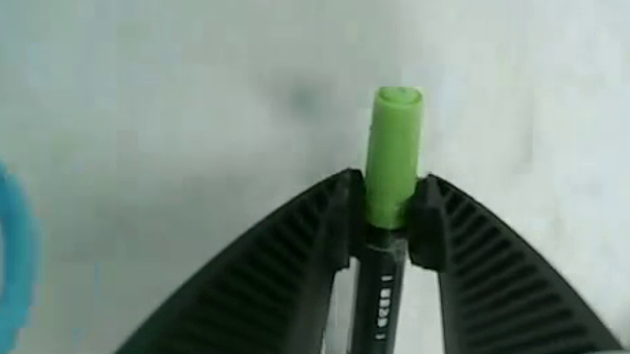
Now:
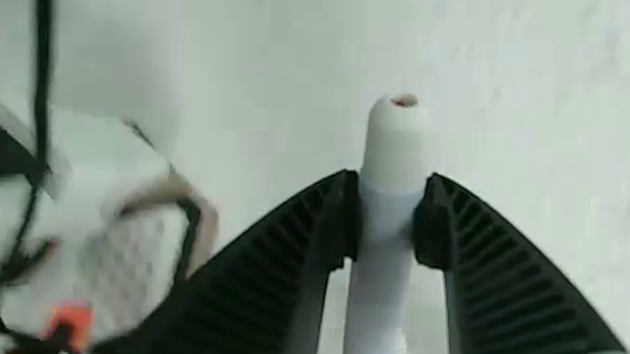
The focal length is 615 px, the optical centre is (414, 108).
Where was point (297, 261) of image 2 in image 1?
on the gripper
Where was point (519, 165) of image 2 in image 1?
out of view
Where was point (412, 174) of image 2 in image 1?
moved
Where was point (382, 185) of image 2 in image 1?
moved
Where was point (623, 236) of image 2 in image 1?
out of view
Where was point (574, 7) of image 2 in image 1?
hidden
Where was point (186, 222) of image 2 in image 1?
out of view
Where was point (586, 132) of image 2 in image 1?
out of view
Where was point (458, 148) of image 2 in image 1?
out of view
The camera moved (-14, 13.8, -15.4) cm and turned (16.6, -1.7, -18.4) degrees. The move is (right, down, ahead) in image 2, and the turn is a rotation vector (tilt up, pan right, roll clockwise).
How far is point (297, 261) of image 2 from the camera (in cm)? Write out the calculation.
Same point in image 1: it moves with the camera, so can't triangulate
Estimated depth ≈ 10.6 cm
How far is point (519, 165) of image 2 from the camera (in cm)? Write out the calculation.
Same point in image 1: out of view, so can't triangulate
Estimated depth ≈ 29.5 cm
